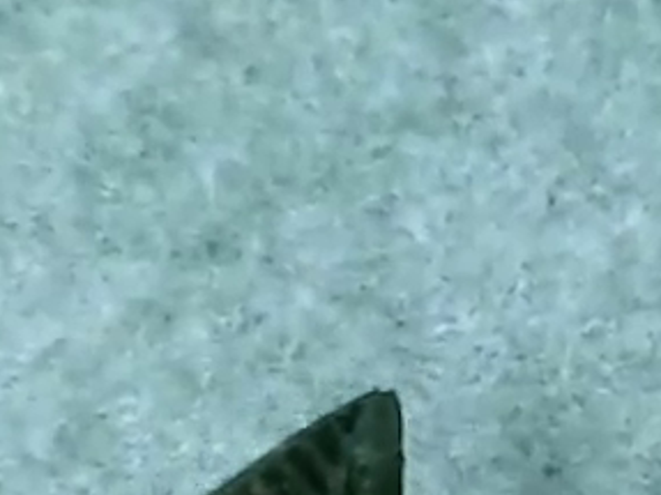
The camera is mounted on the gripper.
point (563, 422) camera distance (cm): 13.9
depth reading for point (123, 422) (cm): 15.0
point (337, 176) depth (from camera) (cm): 13.2
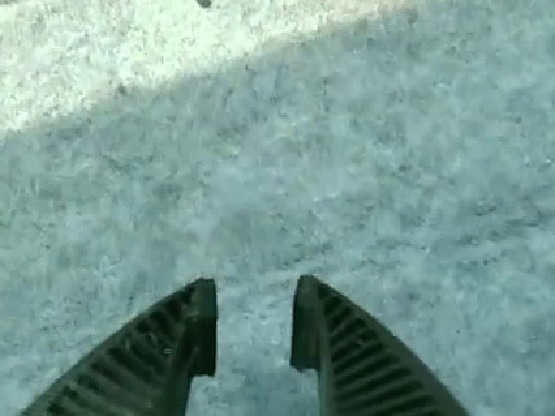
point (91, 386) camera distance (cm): 9.4
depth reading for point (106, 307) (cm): 16.4
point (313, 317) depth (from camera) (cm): 11.5
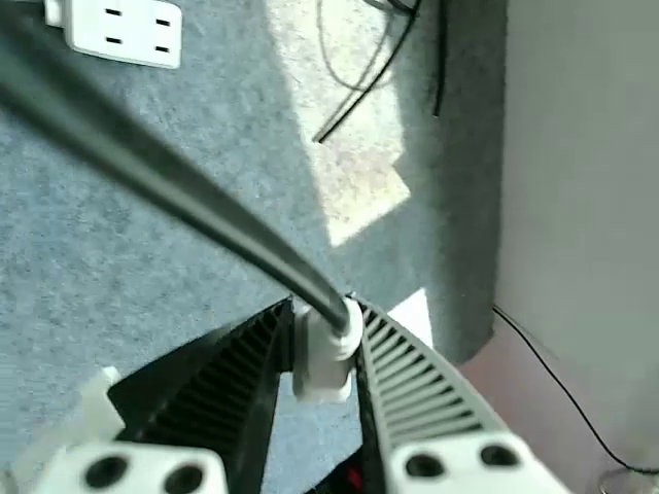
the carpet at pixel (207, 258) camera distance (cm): 38.7
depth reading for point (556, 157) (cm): 53.1
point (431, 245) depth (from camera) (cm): 65.4
